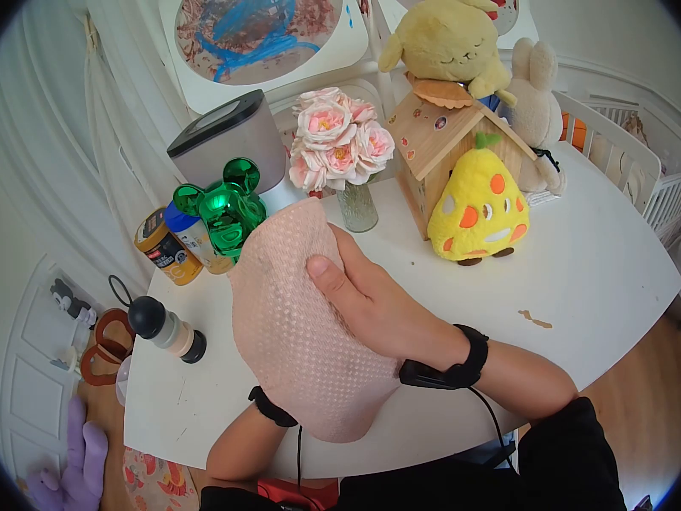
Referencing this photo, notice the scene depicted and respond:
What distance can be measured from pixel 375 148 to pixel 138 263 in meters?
1.163

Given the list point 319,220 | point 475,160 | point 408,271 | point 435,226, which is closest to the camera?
point 319,220

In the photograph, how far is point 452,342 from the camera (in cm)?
19.8

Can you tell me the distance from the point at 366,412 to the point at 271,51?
0.688 metres

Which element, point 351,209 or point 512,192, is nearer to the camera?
point 512,192

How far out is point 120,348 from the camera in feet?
4.781

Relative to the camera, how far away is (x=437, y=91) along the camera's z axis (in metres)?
0.308

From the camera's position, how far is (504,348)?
20.6 centimetres

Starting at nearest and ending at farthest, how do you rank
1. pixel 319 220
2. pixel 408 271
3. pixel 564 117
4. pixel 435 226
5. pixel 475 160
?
1. pixel 319 220
2. pixel 475 160
3. pixel 435 226
4. pixel 408 271
5. pixel 564 117

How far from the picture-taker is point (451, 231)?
379 mm

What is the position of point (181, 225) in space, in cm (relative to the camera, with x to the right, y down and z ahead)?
(-33.1, -6.1, 47.2)

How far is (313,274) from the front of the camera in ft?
0.681

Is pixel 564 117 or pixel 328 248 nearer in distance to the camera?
pixel 328 248

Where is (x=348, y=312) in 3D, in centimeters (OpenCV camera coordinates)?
(0.6, 4.4, 19.8)

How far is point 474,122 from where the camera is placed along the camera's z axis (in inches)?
11.96

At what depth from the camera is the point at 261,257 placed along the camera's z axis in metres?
0.205

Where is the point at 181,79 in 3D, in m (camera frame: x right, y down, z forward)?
(-0.382, -0.418, 0.436)

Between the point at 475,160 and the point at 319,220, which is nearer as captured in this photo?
the point at 319,220

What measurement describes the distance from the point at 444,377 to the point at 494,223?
0.257 metres

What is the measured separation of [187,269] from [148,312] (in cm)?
22.9

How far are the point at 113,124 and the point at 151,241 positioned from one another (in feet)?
2.151

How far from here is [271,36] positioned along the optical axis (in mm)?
419

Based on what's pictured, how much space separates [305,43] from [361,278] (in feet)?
1.779
